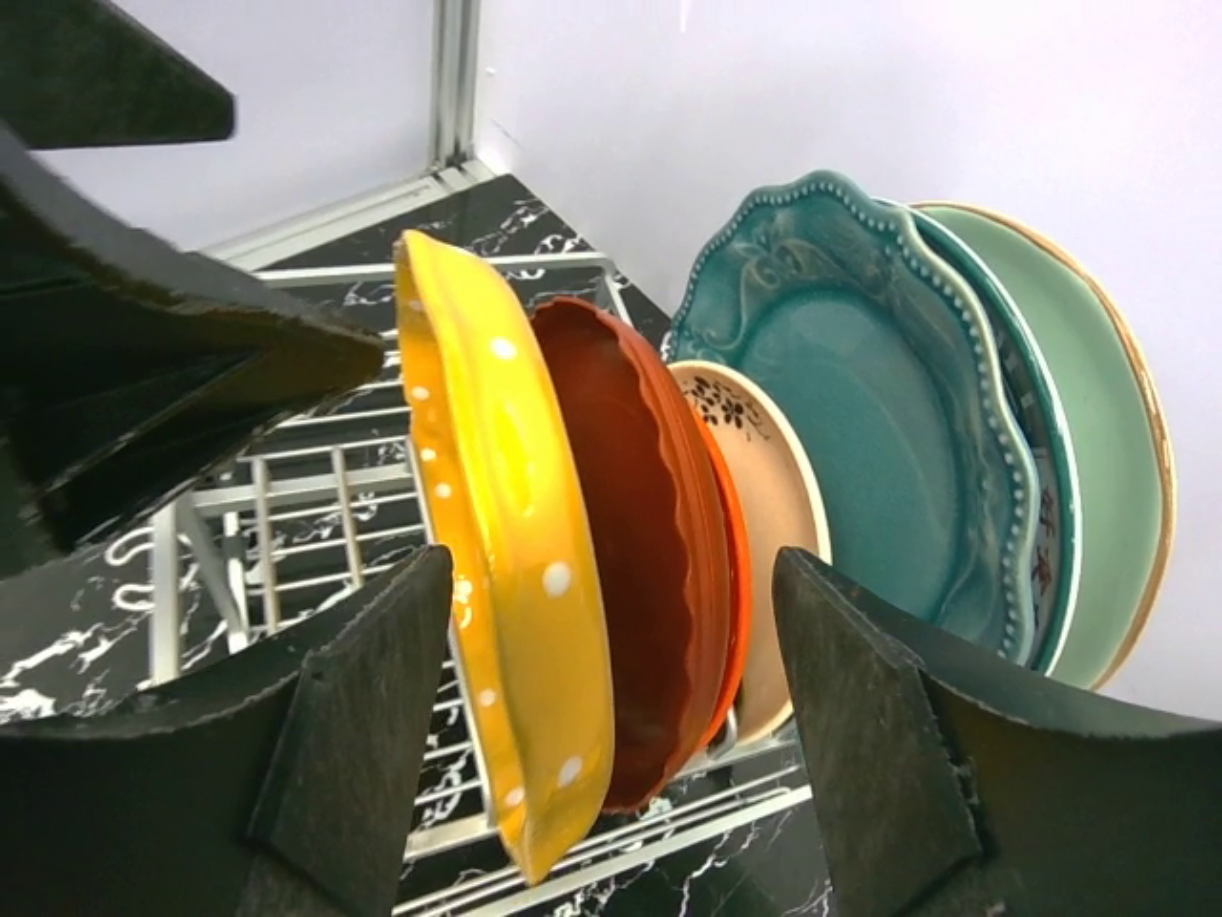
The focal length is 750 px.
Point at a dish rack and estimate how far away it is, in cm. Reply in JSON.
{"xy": [316, 511], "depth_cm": 51.9}
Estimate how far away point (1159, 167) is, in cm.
37.8
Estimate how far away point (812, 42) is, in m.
0.47
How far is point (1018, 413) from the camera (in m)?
0.19
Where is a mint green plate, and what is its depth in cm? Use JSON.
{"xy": [1127, 478], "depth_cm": 19.9}
